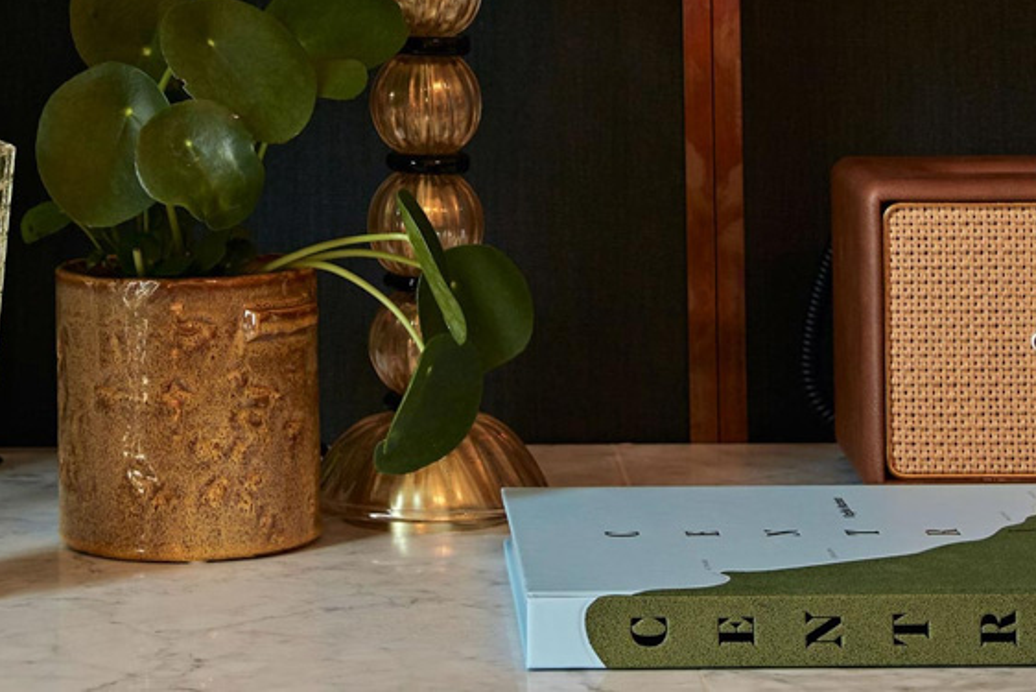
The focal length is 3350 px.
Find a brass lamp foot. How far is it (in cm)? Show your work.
Pixel: (430, 484)
Endpoints: (325, 484), (546, 477)
Size in the image = sqrt((546 - 325)^2 + (484 - 477)^2) = 221 px
True size: about 10.7 cm
Distance = focal length * true size / size in the image = 3350 * 10.7 / 221 = 162.2 cm
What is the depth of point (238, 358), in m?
1.528
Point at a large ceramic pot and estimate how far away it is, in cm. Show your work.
Pixel: (185, 414)
Endpoints: (181, 281), (190, 561)
Size in the image = sqrt((190 - 181)^2 + (561 - 281)^2) = 280 px
True size: about 12.8 cm
Distance = focal length * true size / size in the image = 3350 * 12.8 / 280 = 153.1 cm
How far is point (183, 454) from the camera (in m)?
1.524
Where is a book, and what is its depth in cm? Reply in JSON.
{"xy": [882, 580], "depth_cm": 140.5}
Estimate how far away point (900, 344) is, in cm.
159.6
